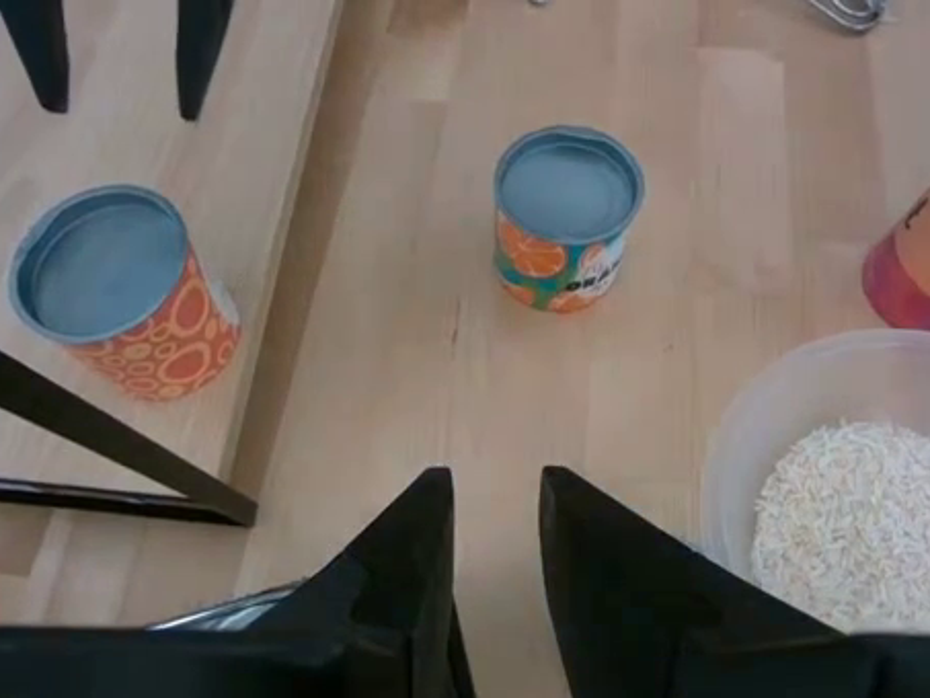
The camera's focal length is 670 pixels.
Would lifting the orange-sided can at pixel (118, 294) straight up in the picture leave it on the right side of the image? no
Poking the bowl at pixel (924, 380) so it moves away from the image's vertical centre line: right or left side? left
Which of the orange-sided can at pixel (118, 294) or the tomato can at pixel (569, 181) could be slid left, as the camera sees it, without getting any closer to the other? the orange-sided can
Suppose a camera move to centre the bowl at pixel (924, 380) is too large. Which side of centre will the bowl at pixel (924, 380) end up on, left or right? left
